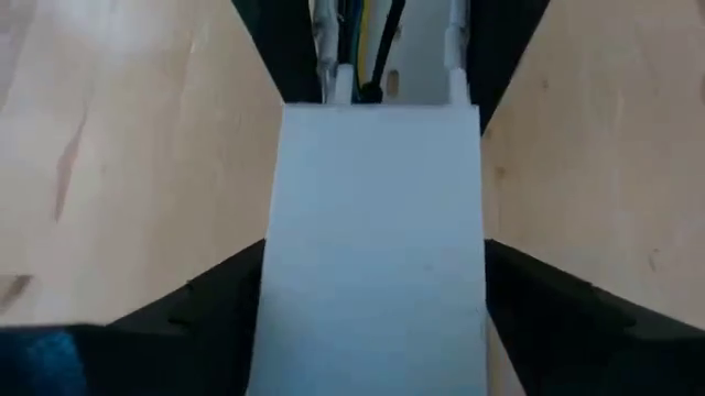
Question: Can you tell me how I should move the hand, sideways, vertically and forward or back, to get to the cover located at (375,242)? A rough figure will do. Spell it out.
Answer: zero centimetres to the left, two centimetres up and two centimetres back

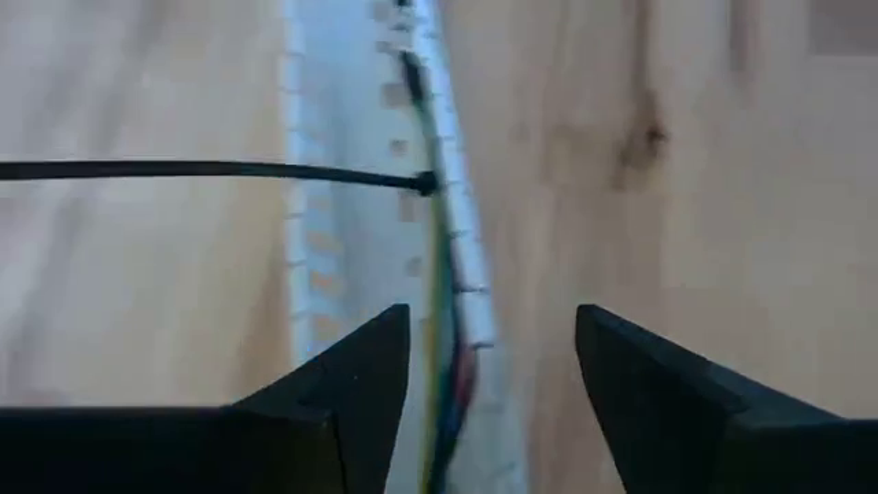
Question: Can you tell me how I should move the hand, sideways, vertically and forward or back, to get to the white perforated strip located at (343,206)? A rough figure will do. Spell it out.
Answer: four centimetres to the left, two centimetres up and five centimetres forward

